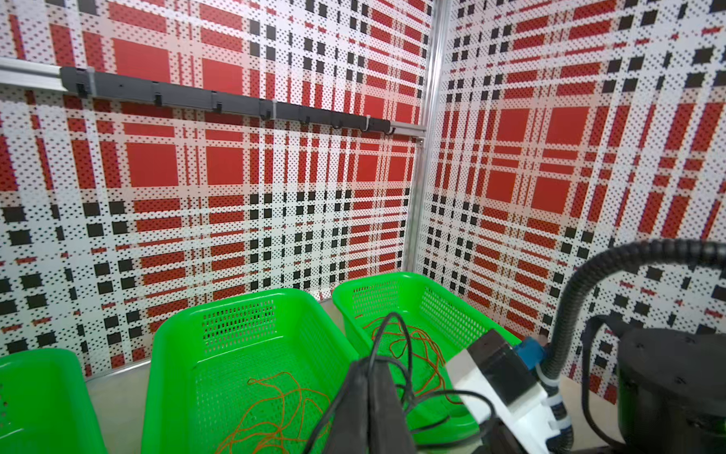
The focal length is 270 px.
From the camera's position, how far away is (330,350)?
1.597 feet

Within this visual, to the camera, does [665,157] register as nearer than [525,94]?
Yes

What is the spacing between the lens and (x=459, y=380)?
17.9 centimetres

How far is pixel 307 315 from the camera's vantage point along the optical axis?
1.869 feet

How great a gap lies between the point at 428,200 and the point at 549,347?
2.407 feet

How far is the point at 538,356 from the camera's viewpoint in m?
0.184

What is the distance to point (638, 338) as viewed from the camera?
0.591ft

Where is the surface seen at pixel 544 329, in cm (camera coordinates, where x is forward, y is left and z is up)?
(66.4, -43.9, -23.0)

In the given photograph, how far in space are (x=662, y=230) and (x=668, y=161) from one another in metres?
0.114

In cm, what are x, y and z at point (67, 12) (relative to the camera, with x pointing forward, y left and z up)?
(37.0, 40.1, 27.4)

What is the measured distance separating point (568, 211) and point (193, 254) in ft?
2.640

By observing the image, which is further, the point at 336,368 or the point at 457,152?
the point at 457,152

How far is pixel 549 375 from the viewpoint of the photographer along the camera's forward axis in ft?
0.590

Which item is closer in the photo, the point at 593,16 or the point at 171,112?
the point at 171,112

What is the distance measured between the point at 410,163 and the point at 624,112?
49.8cm

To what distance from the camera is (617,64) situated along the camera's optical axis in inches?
19.94

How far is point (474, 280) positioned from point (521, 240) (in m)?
0.177

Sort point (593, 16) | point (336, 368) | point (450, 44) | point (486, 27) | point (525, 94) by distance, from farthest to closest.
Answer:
point (450, 44) > point (486, 27) > point (525, 94) > point (593, 16) > point (336, 368)

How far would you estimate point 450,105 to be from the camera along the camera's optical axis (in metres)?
0.789

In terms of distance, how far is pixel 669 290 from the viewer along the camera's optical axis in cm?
49.2

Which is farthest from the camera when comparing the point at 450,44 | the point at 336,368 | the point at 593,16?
the point at 450,44

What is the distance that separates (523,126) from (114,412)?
947 mm

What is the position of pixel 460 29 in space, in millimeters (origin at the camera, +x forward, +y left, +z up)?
(740, -269, 509)
